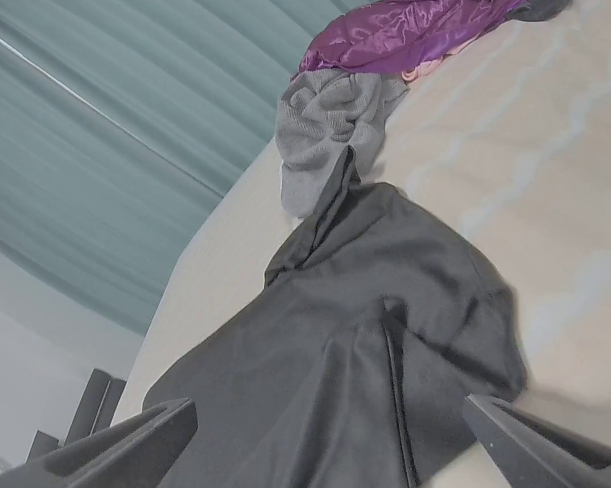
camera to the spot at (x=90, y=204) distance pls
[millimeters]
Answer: About 1751mm from the camera.
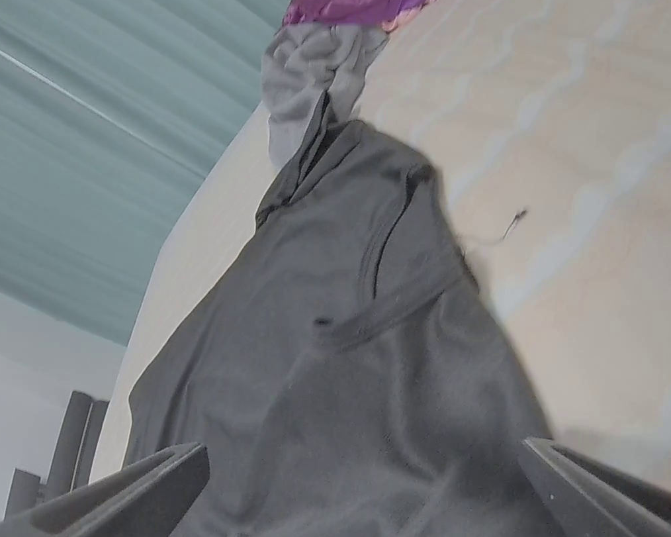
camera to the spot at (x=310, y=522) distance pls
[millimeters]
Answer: About 152mm from the camera.
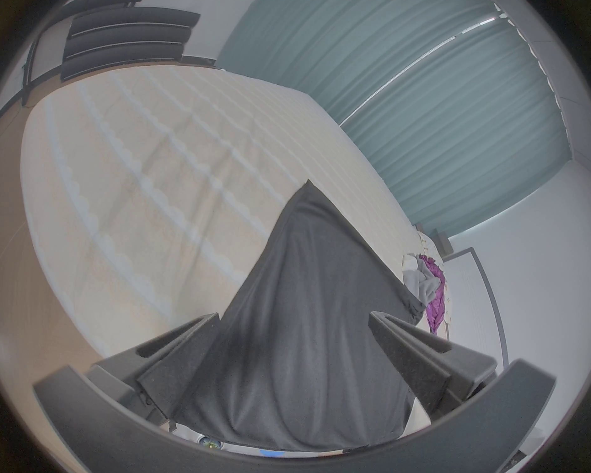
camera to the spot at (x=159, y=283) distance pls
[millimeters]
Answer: About 125mm from the camera.
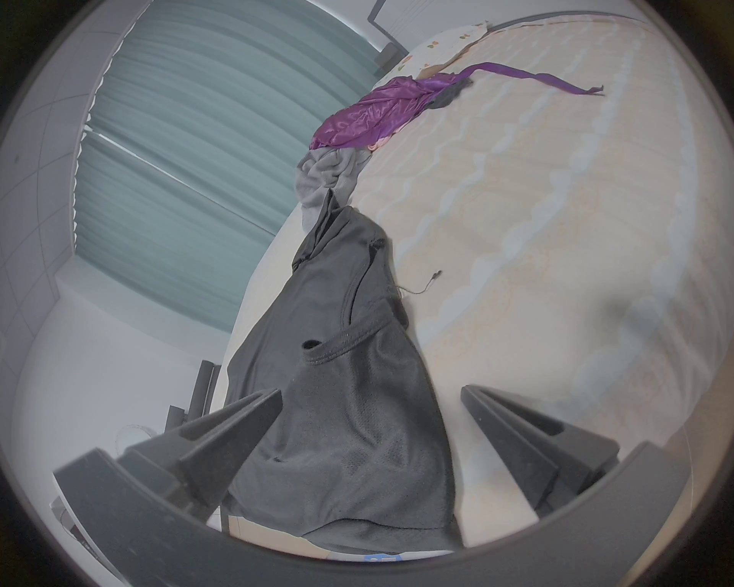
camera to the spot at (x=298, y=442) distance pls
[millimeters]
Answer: About 156mm from the camera.
